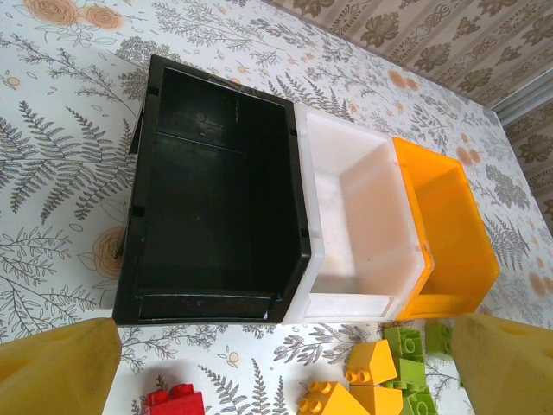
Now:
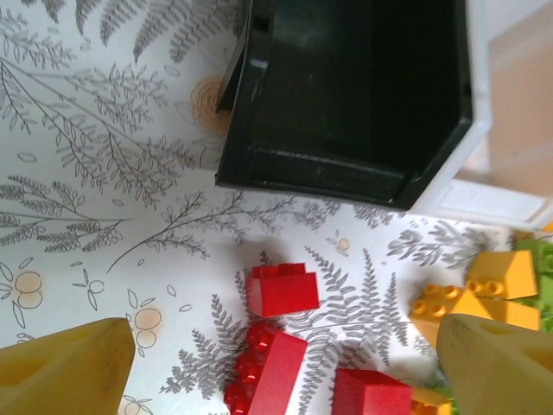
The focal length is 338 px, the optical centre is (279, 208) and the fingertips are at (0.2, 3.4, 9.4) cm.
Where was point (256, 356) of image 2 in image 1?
out of view
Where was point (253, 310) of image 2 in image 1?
out of view
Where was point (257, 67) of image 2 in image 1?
[136, 240]
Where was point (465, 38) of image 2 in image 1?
[302, 194]
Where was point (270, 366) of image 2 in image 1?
out of view
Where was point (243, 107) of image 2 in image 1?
[127, 268]
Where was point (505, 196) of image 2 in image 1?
[358, 299]
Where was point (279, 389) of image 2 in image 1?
out of view
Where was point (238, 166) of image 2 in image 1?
[128, 310]
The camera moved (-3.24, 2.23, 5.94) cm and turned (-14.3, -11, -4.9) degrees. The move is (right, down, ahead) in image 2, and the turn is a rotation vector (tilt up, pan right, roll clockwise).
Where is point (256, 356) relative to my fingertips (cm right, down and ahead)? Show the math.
Match in image 1: out of view, so can't triangulate
Depth by eye: about 17.3 cm
Right of the camera = (x - centre x) * depth / focal length = (256 - 279) * 17.3 / 338 = -1.2 cm
Down from the camera = (y - centre y) * depth / focal length = (356 - 208) * 17.3 / 338 = 7.6 cm
From the fingertips = (right, down, depth) - fingertips = (-1.2, 7.6, 17.3) - (0.2, 3.4, 9.4) = (-1.4, 4.2, 7.9) cm
Between the fingers? no
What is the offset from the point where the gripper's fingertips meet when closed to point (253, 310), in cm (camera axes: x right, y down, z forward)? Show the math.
Match in image 1: out of view, so can't triangulate
Depth by eye: about 18.0 cm
Right of the camera = (x - centre x) * depth / focal length = (253 - 279) * 18.0 / 338 = -1.4 cm
Down from the camera = (y - centre y) * depth / focal length = (310 - 208) * 18.0 / 338 = 5.4 cm
From the fingertips = (right, down, depth) - fingertips = (-1.4, 5.4, 18.0) - (0.2, 3.4, 9.4) = (-1.6, 2.0, 8.6) cm
Between the fingers? no
